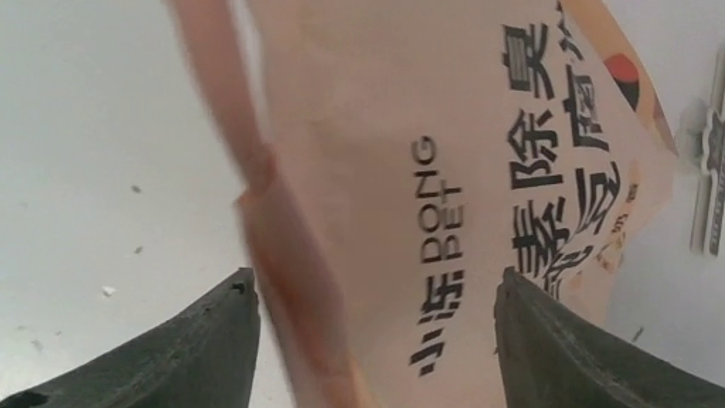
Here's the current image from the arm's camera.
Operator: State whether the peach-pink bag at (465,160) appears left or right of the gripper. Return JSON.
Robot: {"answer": "right"}
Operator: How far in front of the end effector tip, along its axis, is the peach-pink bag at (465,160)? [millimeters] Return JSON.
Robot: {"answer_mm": 34}
